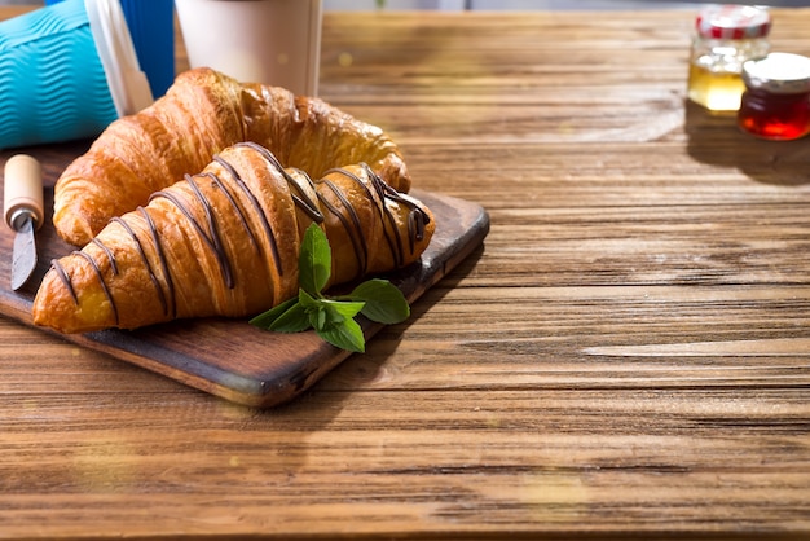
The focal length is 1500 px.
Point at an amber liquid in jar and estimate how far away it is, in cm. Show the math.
Location: (714, 88)
Edge pixels: (690, 78), (739, 97)
Span in pixels = √((739 − 690)² + (97 − 78)²) = 53 px
Physical span ≈ 3.0 cm
Distance from the camera = focal length × physical span / span in pixels = 1500 × 3.0 / 53 = 84.9 cm
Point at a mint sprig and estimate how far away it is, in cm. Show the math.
Location: (333, 307)
Edge pixels: (250, 320), (409, 315)
Span in pixels = √((409 − 250)² + (320 − 315)²) = 159 px
Physical span ≈ 6.4 cm
Distance from the camera = focal length × physical span / span in pixels = 1500 × 6.4 / 159 = 60.4 cm
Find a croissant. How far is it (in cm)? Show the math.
Location: (230, 243)
Edge pixels: (36, 294), (417, 201)
Span in pixels = √((417 − 36)² + (294 − 201)²) = 392 px
Physical span ≈ 15.8 cm
Distance from the camera = focal length × physical span / span in pixels = 1500 × 15.8 / 392 = 60.5 cm
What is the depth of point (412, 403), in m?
0.59
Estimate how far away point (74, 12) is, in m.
0.76
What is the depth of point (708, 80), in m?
0.86
